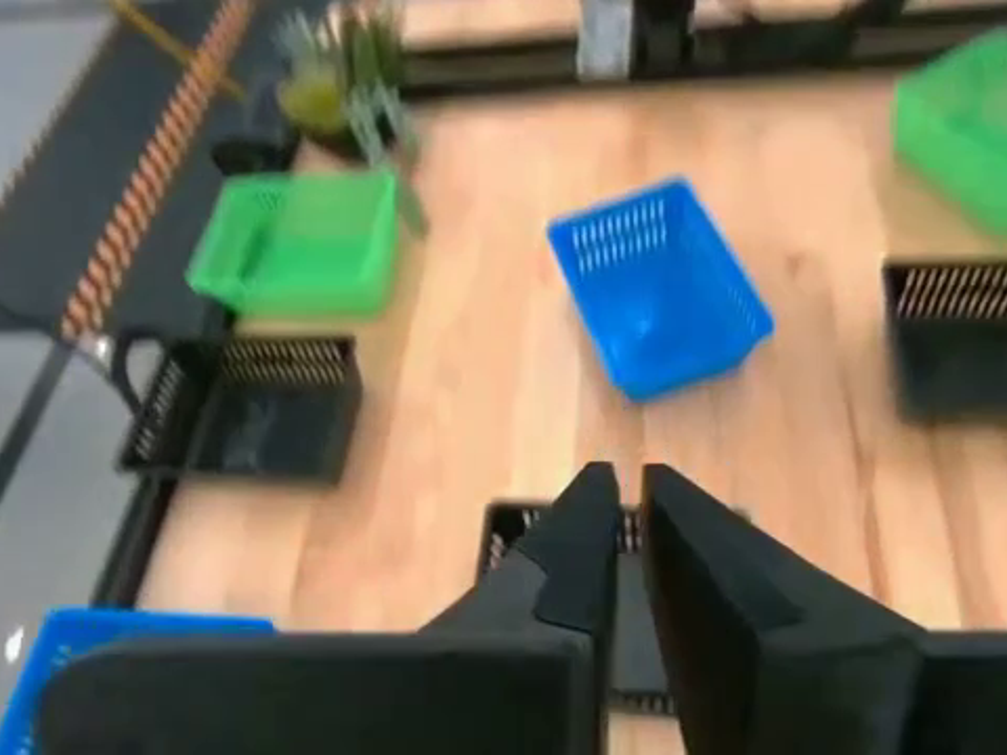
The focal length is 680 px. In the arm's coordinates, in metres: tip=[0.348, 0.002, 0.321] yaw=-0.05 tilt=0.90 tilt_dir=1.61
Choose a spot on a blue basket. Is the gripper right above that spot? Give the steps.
Blue basket: at (676, 317)
Spot straight below the gripper: (648, 714)
Error right in the image ≈ 0.039 m
Error up in the image ≈ 0.272 m
Image right, in the arm's axes = (cos(yaw), sin(yaw)) = (cos(-0.05), sin(-0.05)) = (0.999, -0.050)
Image up, in the arm's axes = (-sin(yaw), cos(yaw)) = (0.050, 0.999)
Move = error right × image right + error up × image up = 0.039 × (0.999, -0.050) + 0.272 × (0.050, 0.999) = (0.053, 0.270) m
Goal = tip + move = (0.348, 0.002) + (0.053, 0.270) = (0.401, 0.272) m
Distance to move = √(0.053² + 0.270²) = 0.275 m
Lined up (within 0.02 m)? 0.275 ≥ 0.02, so no
